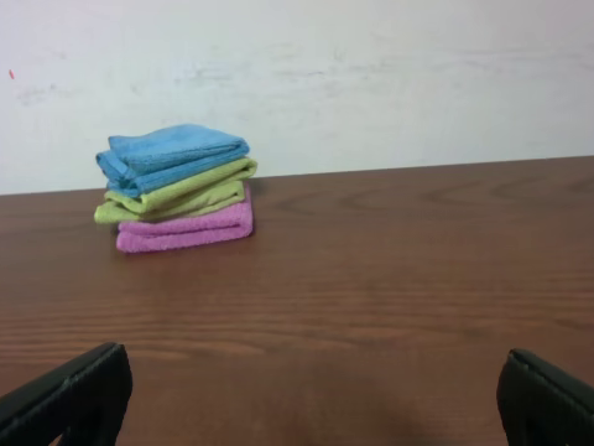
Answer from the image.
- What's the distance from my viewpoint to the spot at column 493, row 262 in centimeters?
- 39.9 cm
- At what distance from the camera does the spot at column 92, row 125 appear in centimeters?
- 64.7 cm
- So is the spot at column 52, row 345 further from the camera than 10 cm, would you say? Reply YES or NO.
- YES
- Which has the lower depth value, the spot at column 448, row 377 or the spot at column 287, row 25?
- the spot at column 448, row 377
